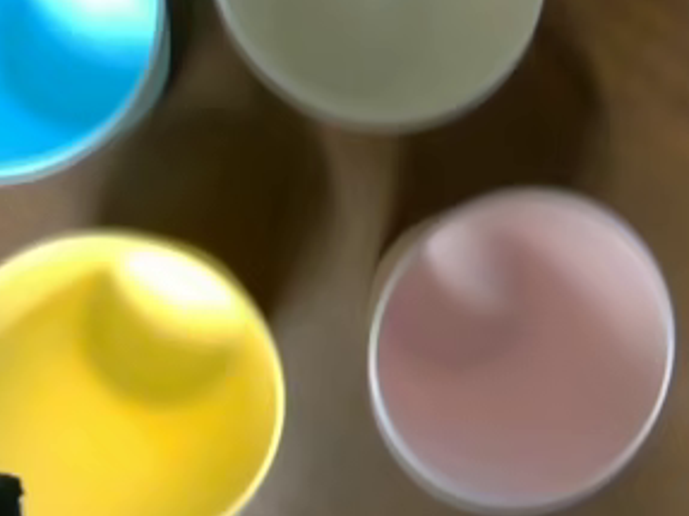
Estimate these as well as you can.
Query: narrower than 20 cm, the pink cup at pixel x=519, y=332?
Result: Yep.
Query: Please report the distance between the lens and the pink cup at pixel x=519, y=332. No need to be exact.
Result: 27 cm.
